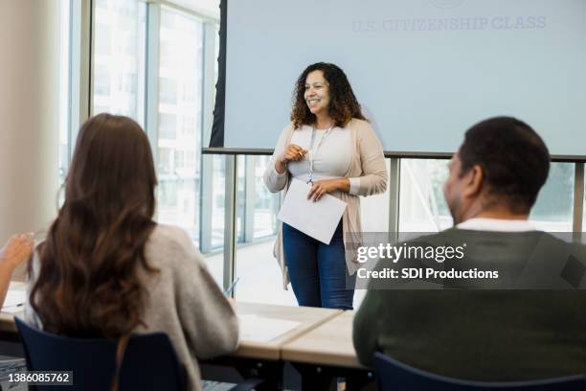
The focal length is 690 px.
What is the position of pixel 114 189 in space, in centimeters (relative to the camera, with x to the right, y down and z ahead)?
(-40, -1, 153)

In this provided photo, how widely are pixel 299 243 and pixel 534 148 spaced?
1870 mm

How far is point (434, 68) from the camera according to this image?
12.6 feet

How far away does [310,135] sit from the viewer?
331cm

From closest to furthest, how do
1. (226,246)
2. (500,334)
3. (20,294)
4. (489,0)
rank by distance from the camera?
(500,334) < (20,294) < (489,0) < (226,246)

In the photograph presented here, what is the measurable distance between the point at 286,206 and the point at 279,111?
108 cm

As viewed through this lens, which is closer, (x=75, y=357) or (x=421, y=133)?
(x=75, y=357)

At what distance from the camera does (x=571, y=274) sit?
152 centimetres

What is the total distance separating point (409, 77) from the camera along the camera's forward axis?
12.7 ft

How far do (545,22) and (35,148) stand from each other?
3.25 metres

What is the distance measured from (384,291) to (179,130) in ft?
14.7

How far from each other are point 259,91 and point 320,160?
1149 mm

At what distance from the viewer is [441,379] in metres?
1.27

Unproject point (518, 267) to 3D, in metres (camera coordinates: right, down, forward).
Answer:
(0.47, 0.15, 1.45)

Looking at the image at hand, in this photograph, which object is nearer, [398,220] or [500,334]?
[500,334]

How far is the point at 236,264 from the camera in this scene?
4.88m

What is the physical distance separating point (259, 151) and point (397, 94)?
917mm

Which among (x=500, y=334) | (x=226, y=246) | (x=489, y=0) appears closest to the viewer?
(x=500, y=334)

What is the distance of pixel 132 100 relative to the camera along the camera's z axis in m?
5.63

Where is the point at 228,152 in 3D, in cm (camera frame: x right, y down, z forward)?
(-40, -27, 431)

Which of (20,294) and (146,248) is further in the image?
(20,294)

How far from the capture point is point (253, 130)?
427cm

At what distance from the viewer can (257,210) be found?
520 centimetres
